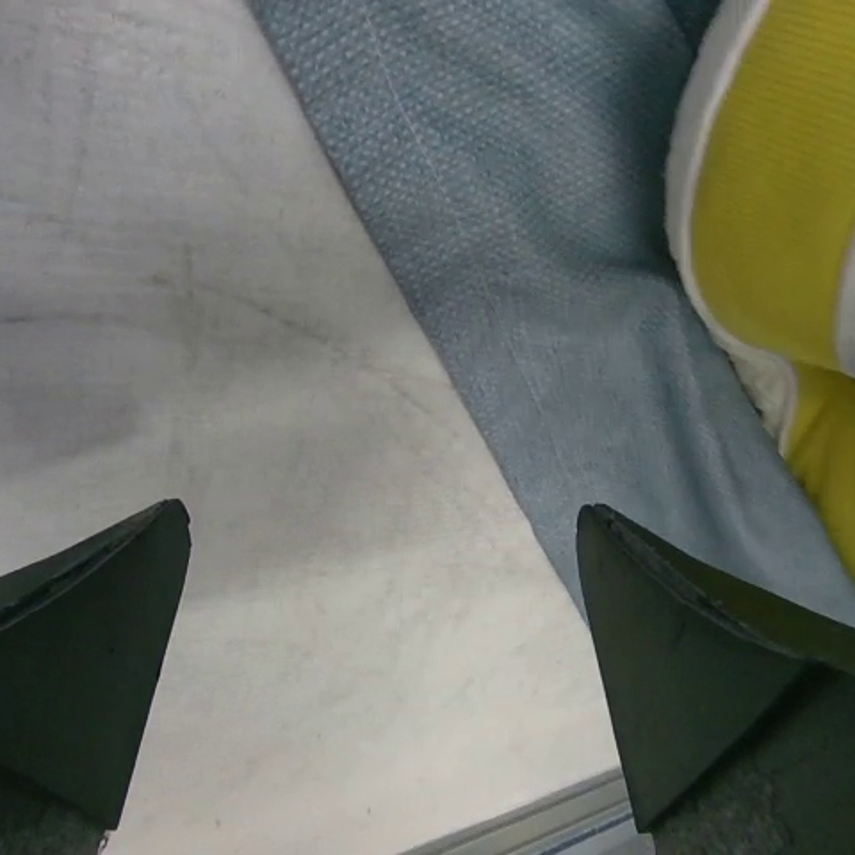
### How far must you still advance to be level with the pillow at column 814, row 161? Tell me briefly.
Around 5.9cm to go.

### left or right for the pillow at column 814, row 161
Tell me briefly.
Confirmed: right.

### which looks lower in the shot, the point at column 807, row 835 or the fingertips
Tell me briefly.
In the shot, the point at column 807, row 835 appears lower than the fingertips.

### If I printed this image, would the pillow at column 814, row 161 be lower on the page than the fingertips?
No.

